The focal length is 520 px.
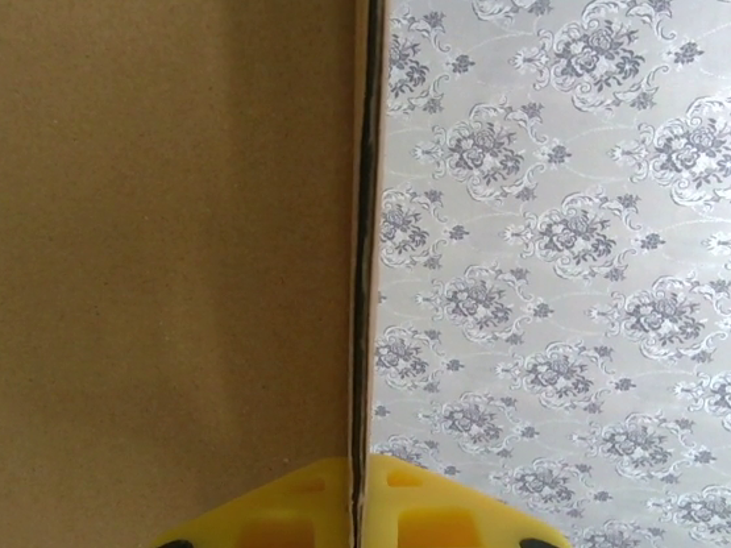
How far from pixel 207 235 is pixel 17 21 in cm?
5.6

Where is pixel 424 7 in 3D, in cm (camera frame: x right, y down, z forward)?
(3.8, -17.1, 33.4)

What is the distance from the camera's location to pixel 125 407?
0.124 metres

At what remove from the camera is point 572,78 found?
32.9cm

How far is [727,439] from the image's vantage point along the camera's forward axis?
39.3 cm

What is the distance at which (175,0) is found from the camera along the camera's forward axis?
0.319 feet

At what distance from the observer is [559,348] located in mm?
401

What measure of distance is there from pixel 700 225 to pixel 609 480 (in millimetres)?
227

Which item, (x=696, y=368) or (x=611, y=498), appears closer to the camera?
(x=696, y=368)

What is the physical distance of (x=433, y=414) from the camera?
0.456 m

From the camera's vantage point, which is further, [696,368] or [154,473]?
[696,368]

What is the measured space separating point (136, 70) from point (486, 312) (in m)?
0.343

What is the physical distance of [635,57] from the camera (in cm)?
31.6

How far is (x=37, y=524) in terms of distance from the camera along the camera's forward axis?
0.134 m

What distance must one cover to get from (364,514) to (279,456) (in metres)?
0.060

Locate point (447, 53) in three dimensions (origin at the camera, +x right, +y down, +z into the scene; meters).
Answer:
(0.053, -0.144, 0.341)

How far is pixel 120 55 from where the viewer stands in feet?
0.330

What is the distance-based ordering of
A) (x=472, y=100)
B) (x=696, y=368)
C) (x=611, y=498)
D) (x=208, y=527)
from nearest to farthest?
(x=208, y=527) < (x=472, y=100) < (x=696, y=368) < (x=611, y=498)

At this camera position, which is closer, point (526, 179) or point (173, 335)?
point (173, 335)

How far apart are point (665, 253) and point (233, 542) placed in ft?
1.205

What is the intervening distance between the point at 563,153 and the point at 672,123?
0.064 meters

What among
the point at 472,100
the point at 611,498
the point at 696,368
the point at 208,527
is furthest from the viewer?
the point at 611,498

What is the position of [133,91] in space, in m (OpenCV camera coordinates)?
(-0.047, -0.037, 0.102)
